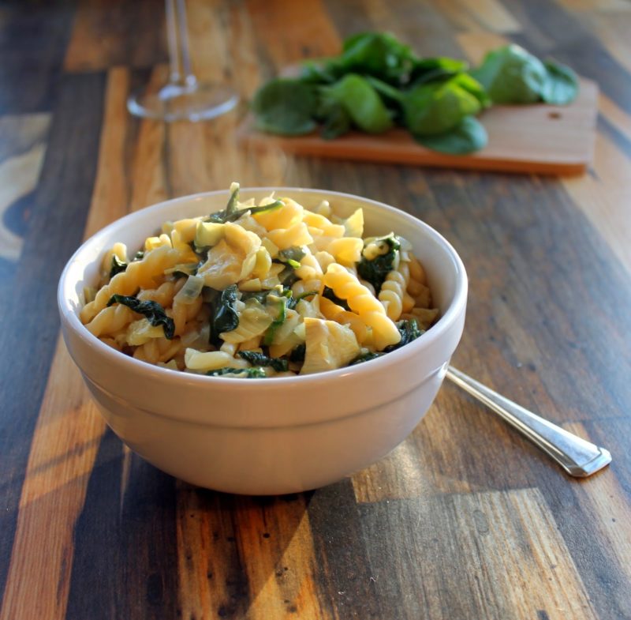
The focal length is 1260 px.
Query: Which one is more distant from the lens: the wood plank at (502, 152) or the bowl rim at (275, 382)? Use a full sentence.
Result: Out of the wood plank at (502, 152) and the bowl rim at (275, 382), the one further from the camera is the wood plank.
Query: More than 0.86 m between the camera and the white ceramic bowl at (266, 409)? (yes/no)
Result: No
